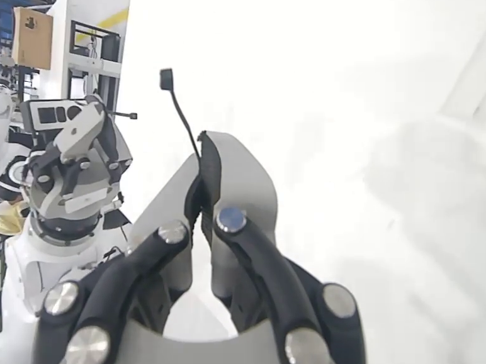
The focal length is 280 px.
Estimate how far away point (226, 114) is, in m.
0.33
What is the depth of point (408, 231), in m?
0.18
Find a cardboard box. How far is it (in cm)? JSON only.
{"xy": [31, 26], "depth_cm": 140.9}
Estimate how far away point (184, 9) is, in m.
0.40
